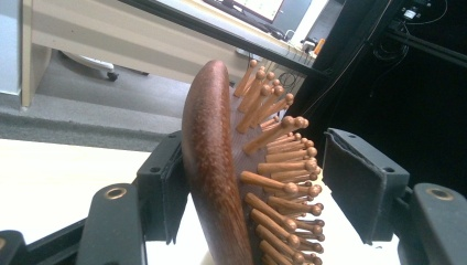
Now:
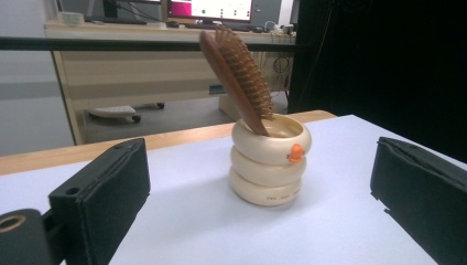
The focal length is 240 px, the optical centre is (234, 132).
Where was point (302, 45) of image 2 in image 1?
[317, 71]
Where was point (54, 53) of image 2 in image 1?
out of view
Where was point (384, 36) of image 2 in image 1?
[402, 98]
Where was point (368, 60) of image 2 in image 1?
[376, 113]
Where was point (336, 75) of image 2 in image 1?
[338, 115]
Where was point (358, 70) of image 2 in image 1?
[361, 119]
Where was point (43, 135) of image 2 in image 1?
out of view
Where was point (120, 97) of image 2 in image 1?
[96, 49]
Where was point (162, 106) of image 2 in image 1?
[146, 74]
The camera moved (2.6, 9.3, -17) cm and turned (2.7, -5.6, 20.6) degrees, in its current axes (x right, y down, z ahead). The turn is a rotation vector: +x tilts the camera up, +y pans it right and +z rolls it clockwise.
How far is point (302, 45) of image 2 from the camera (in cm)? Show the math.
Match in image 1: (317, 71)
Lens distortion: small
With the camera's turn undone = (317, 71) rotated by (-2.7, 5.6, -20.6) degrees = (317, 51)
Parallax in x = 317 - 302 = 15 px
Pixels from centre = 317 - 234 = 83 px
Depth = (focal length × move right - pixels from centre × move ahead) / parallax = (240 × 2.6 - 83 × (-17)) / 15 = (624 - (-1411)) / 15 = 2035 / 15 = 135.7 cm
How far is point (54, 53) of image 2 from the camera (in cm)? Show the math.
Match in image 1: out of view, so can't triangulate
Depth by eye ≈ 111.7 cm
